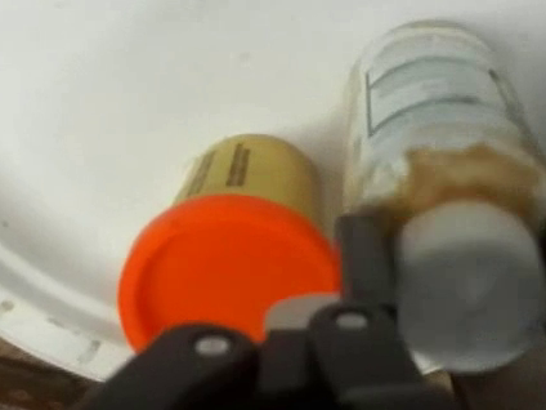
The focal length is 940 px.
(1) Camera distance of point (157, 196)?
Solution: approximately 25.8 cm
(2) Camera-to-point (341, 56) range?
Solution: approximately 23.7 cm
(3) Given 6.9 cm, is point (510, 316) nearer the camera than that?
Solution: no
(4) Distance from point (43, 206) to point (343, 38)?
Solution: approximately 9.1 cm
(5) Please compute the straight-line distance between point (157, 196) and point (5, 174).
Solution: approximately 4.0 cm
